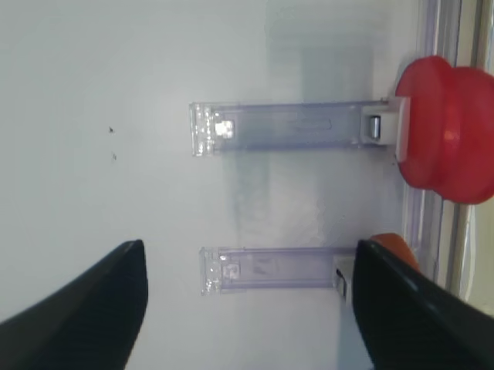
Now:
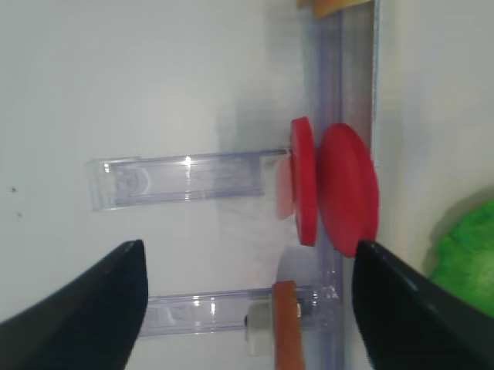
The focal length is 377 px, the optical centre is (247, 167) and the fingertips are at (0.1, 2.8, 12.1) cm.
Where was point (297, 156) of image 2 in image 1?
[433, 96]
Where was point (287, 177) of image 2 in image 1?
[407, 121]
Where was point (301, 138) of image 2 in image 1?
[441, 76]
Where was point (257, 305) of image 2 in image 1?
[343, 261]
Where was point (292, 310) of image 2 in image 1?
[409, 255]
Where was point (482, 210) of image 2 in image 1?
out of view
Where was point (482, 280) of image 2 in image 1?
out of view
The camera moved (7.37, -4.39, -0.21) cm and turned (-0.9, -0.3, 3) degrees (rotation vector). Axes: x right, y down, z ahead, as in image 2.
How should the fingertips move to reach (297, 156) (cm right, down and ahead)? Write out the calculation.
Match in image 1: (433, 96)
Lens distortion: small
Corrected for the turn = (433, 96) rotated by (0.9, 0.3, -3) degrees = (432, 80)
Shift in x = 432 − 297 = 135 px
Pixels from centre = 432 − 247 = 185 px
Depth = (focal length × move right − pixels from centre × move ahead) / shift = (377 × 7.37 − 185 × (-0.21)) / 135 = (2778.49 − (-38.85)) / 135 = 2817.34 / 135 = 20.9 cm
Right of the camera = (x − centre x) × depth / focal length = (297 − 247) × 20.9 / 377 = 2.8 cm
Down from the camera = (y − centre y) × depth / focal length = (156 − 167) × 20.9 / 377 = -0.6 cm
Offset = (right, down, depth) − fingertips = (2.8, -0.6, 20.9) − (0.1, 2.8, 12.1) = (2.7, -3.4, 8.8) cm
Between the fingers? no
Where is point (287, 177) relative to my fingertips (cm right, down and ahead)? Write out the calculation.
Match in image 1: (407, 121)
Lens distortion: small
Corrected for the turn = (407, 121) rotated by (0.9, 0.3, -3) degrees = (407, 106)
Shift in x = 407 − 287 = 120 px
Pixels from centre = 407 − 247 = 160 px
Depth = (focal length × move right − pixels from centre × move ahead) / shift = (377 × 7.37 − 160 × (-0.21)) / 120 = (2778.49 − (-33.6)) / 120 = 2812.09 / 120 = 23.4 cm
Right of the camera = (x − centre x) × depth / focal length = (287 − 247) × 23.4 / 377 = 2.5 cm
Down from the camera = (y − centre y) × depth / focal length = (177 − 167) × 23.4 / 377 = 0.6 cm
Offset = (right, down, depth) − fingertips = (2.5, 0.6, 23.4) − (0.1, 2.8, 12.1) = (2.4, -2.2, 11.3) cm
Between the fingers? no
